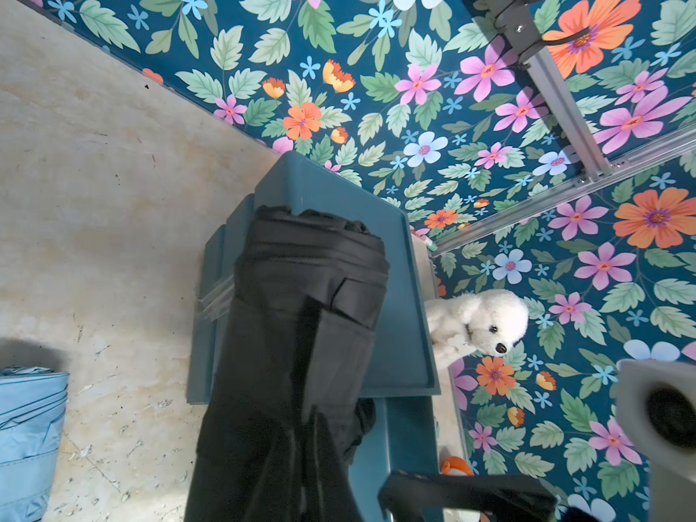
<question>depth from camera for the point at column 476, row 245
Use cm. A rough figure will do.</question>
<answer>92 cm or so.</answer>
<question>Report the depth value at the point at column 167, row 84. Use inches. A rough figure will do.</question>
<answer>19 in.</answer>
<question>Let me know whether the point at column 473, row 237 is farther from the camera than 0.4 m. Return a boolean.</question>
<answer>True</answer>
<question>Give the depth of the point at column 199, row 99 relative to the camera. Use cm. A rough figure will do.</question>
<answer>The camera is 50 cm from the point at column 199, row 99.</answer>
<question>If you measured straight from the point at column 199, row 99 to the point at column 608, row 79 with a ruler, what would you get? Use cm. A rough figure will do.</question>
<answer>71 cm</answer>
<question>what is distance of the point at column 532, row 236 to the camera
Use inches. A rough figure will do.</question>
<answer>32 in, roughly.</answer>
